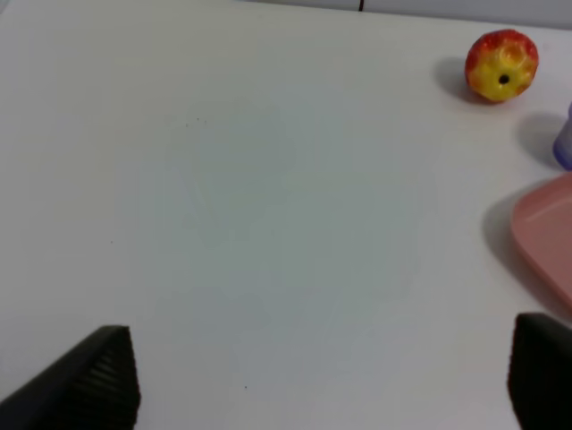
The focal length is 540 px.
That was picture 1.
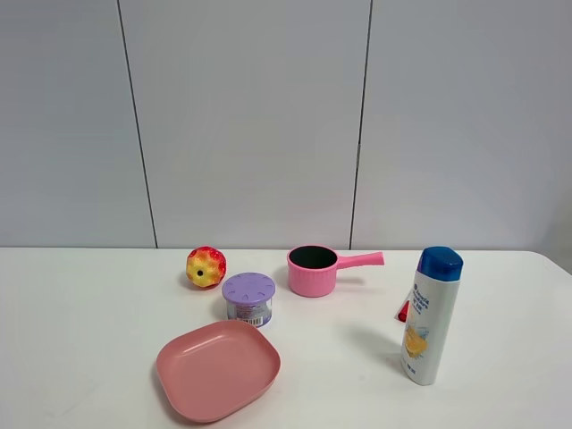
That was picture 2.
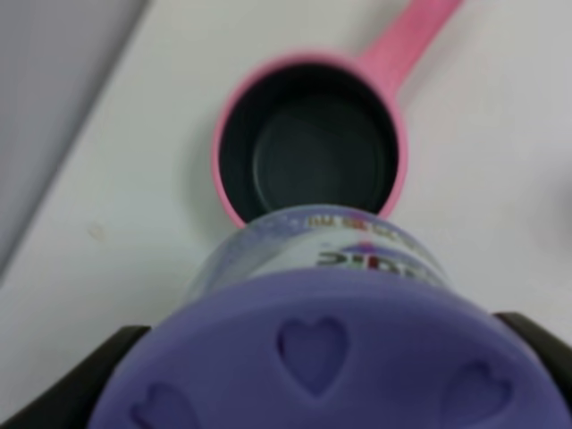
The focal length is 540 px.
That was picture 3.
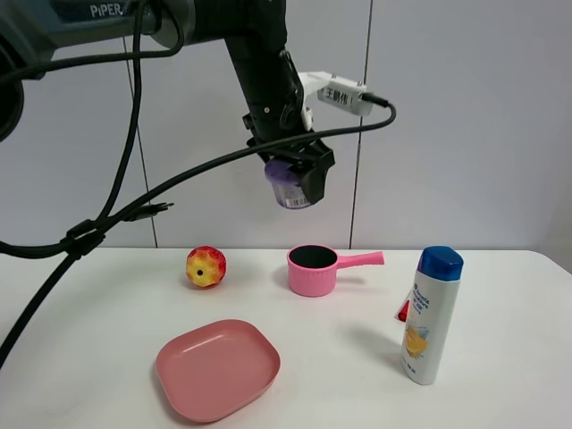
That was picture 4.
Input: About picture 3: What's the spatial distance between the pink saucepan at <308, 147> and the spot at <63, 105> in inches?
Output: approximately 6.3 inches
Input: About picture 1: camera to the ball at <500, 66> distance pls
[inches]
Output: approximately 19.3 inches
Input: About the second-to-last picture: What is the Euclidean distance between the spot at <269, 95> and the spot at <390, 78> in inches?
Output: approximately 2.6 inches
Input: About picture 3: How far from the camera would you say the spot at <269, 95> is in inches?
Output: approximately 11.6 inches
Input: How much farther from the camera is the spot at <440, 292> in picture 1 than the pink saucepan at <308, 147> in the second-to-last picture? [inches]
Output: 4.0 inches
